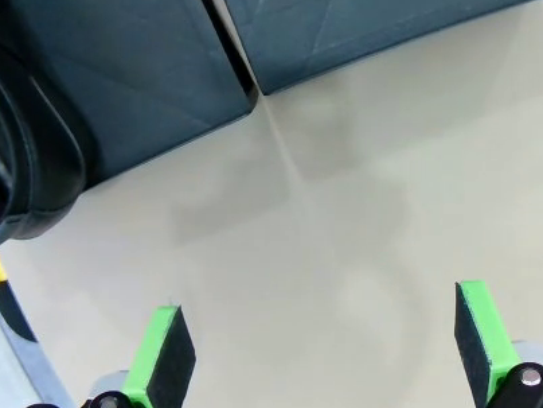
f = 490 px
The photo places pixel (28,248) at a depth of 0.37 m.
The Euclidean distance from pixel (253,318) to pixel (391,103) measures 0.19 m.
The photo places pixel (253,318) at a depth of 0.36 m.
